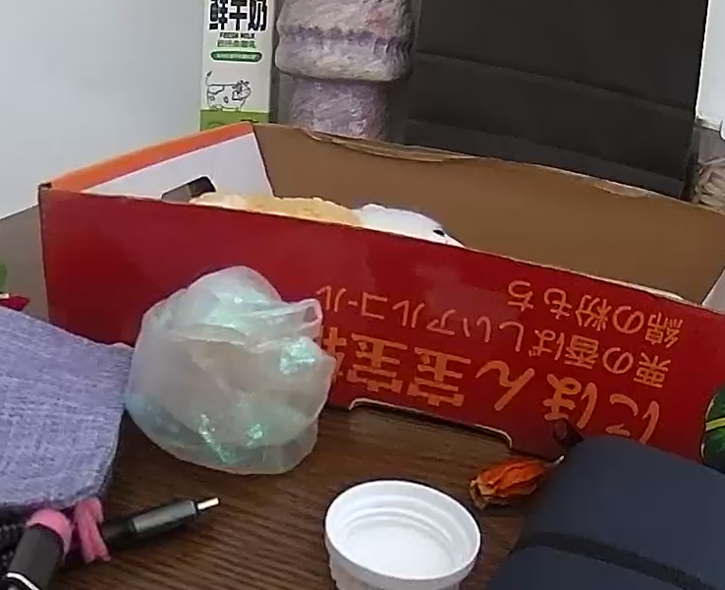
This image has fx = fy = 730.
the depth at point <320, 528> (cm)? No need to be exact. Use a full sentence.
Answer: Seen from the camera, point <320, 528> lies at a depth of 21 cm.
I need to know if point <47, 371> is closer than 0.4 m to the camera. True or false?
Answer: True.
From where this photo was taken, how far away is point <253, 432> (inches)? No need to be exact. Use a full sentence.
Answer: The depth of point <253, 432> is 8 in.
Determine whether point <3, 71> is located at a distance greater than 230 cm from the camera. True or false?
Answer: False.
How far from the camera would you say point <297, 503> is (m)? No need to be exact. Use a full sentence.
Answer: From the lens, point <297, 503> is about 0.22 m away.
